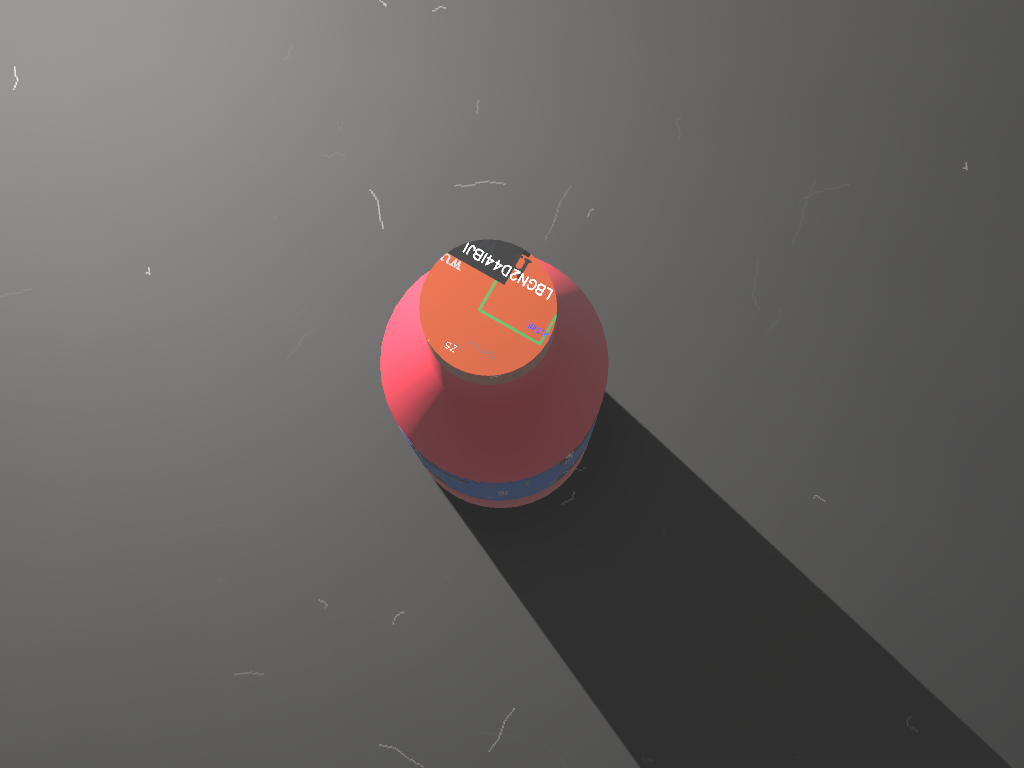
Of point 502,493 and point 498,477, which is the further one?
point 502,493

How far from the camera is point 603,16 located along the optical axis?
68.8cm

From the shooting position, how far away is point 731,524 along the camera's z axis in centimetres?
66.8

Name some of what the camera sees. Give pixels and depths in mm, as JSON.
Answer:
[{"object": "bottle", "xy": [495, 373], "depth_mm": 441}]

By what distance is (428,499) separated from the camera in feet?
2.196

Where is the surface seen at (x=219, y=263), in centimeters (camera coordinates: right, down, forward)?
(-9.7, -4.0, 67.9)

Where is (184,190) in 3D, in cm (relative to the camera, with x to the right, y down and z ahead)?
(-10.9, -6.5, 68.2)

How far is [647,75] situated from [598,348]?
0.609ft

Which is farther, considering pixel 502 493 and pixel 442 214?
pixel 442 214

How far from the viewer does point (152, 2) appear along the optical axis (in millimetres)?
690

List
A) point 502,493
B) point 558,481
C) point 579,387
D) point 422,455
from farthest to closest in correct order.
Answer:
point 558,481, point 502,493, point 422,455, point 579,387

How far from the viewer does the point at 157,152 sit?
26.92 inches

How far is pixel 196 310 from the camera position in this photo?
67.7cm

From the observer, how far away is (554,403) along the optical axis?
0.507m

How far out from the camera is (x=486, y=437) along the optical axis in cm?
51.0

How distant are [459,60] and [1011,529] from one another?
240mm

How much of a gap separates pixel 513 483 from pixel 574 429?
4.0cm

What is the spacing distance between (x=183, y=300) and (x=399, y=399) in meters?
0.176
